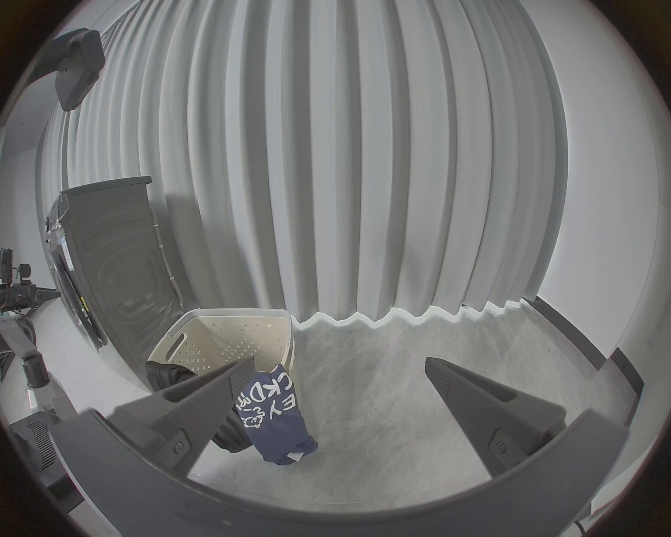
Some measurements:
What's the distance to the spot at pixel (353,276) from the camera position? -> 874 mm
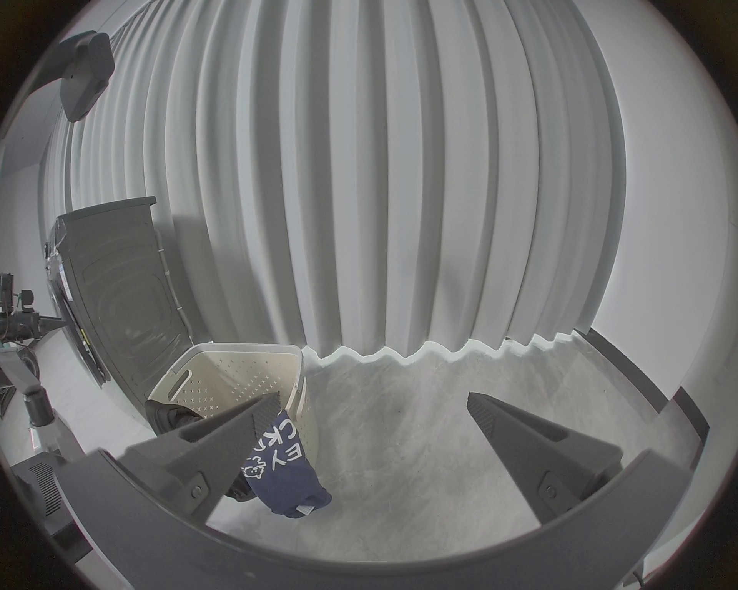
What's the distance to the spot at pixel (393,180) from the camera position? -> 656 mm
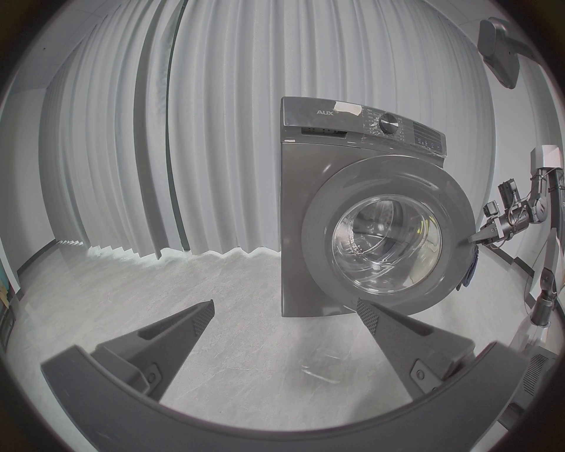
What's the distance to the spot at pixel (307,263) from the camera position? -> 481 mm
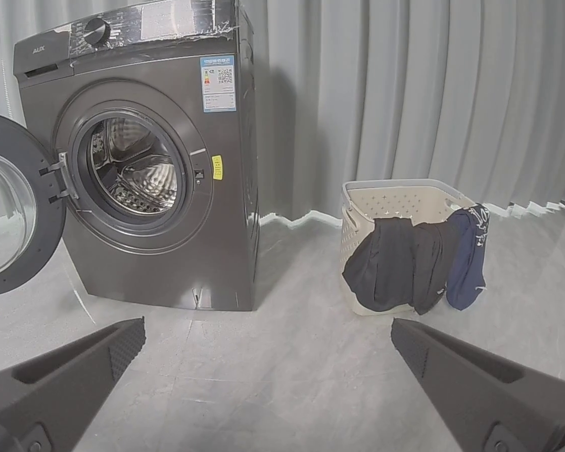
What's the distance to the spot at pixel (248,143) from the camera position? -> 626 mm
